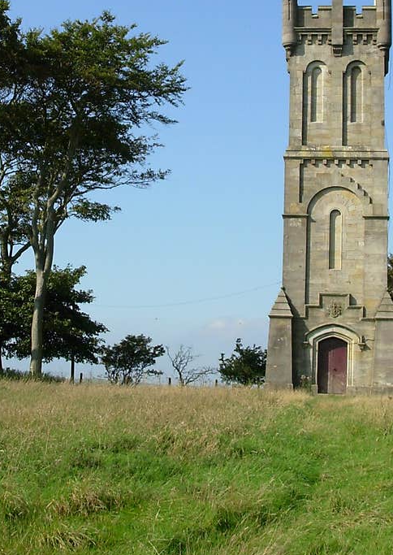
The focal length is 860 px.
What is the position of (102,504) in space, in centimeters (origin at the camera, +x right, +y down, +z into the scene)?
(-107, 257, 997)

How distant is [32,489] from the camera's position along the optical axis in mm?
10413

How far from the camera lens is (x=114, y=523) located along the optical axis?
9.44 m

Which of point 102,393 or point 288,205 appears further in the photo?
point 288,205

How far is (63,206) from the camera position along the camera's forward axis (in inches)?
1485

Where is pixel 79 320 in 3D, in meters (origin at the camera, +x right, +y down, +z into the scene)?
(-5.88, 2.16, 43.40)

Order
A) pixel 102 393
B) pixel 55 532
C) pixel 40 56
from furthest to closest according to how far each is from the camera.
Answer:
pixel 40 56
pixel 102 393
pixel 55 532

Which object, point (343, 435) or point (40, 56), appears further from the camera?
point (40, 56)

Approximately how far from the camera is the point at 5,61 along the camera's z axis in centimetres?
3244

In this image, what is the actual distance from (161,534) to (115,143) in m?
29.2

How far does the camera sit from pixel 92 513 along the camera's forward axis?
32.2ft

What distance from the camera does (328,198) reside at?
39.5 meters

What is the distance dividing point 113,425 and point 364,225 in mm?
26245

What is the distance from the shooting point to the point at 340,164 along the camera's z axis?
130ft

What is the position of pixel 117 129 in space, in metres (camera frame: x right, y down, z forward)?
(-3.43, -6.41, 36.80)

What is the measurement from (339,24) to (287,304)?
44.8 ft

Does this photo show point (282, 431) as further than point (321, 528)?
Yes

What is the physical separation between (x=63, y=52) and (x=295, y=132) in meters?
11.9

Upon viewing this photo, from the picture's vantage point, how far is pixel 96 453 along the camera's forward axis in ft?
40.7

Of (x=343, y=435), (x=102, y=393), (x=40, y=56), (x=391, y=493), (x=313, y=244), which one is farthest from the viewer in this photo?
(x=313, y=244)

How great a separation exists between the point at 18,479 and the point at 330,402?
16.3 meters

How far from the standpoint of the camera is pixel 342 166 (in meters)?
39.5

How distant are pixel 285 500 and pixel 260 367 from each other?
37.4 m
